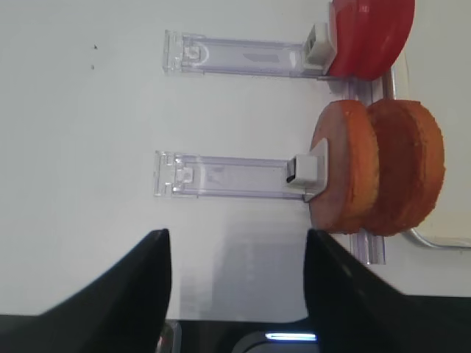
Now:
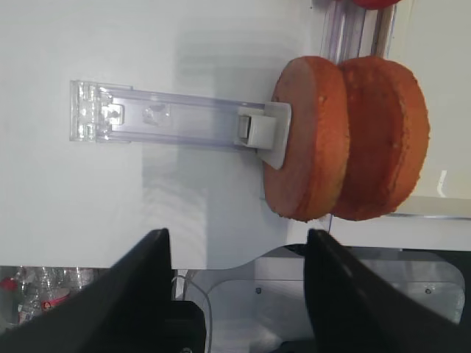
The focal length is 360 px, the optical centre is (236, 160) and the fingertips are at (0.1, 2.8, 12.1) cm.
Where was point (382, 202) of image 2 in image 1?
[419, 195]
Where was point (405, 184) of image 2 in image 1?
[434, 174]
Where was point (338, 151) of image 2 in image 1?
[369, 154]
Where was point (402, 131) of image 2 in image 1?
[418, 131]
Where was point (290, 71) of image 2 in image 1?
[322, 118]
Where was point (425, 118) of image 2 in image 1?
[434, 122]
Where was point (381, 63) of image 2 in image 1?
[390, 99]
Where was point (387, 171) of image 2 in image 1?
[416, 166]
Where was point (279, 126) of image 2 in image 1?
[320, 160]
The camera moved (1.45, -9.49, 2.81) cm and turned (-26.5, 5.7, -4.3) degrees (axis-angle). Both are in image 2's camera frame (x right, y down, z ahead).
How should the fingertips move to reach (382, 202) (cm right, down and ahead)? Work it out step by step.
Match in image 1: (419, 195)
Lens distortion: small
With the camera's turn undone = (419, 195) rotated by (26.5, -5.7, 4.3) degrees = (387, 38)
Disparity in y = 38 - 202 = -164 px
Pixels from centre = 38 - 160 = -122 px
Depth = (focal length * move down - pixels from centre * move ahead) / disparity = (360 * (-9.49) - (-122) * 2.81) / (-164) = (-3416.4 - (-342.82)) / (-164) = -3073.58 / (-164) = 18.7 cm
Right of the camera = (x - centre x) * depth / focal length = (382 - 236) * 18.7 / 360 = 7.6 cm
Down from the camera = (y - centre y) * depth / focal length = (202 - 160) * 18.7 / 360 = 2.2 cm
From the fingertips = (right, down, depth) - fingertips = (7.6, 2.2, 18.7) - (0.1, 2.8, 12.1) = (7.5, -0.6, 6.6) cm
Would closing now pinch that exact spot? no
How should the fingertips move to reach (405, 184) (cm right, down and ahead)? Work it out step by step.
Match in image 1: (434, 174)
Lens distortion: small
With the camera's turn undone = (434, 174) rotated by (26.5, -5.7, 4.3) degrees = (408, 16)
Disparity in y = 16 - 184 = -168 px
Pixels from centre = 16 - 160 = -144 px
Depth = (focal length * move down - pixels from centre * move ahead) / disparity = (360 * (-9.49) - (-144) * 2.81) / (-168) = (-3416.4 - (-404.64)) / (-168) = -3011.76 / (-168) = 17.9 cm
Right of the camera = (x - centre x) * depth / focal length = (405 - 236) * 17.9 / 360 = 8.4 cm
Down from the camera = (y - centre y) * depth / focal length = (184 - 160) * 17.9 / 360 = 1.2 cm
From the fingertips = (right, down, depth) - fingertips = (8.4, 1.2, 17.9) - (0.1, 2.8, 12.1) = (8.3, -1.6, 5.8) cm
Would closing now pinch that exact spot? no
